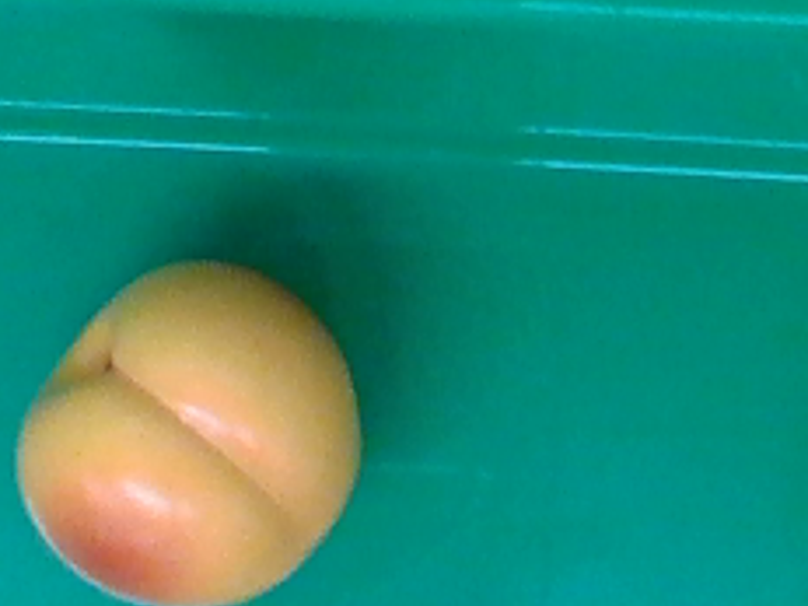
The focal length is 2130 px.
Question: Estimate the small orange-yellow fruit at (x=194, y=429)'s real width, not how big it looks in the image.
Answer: Approximately 5.7 cm.

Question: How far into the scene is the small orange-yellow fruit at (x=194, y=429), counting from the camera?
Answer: 37.3 cm or so.

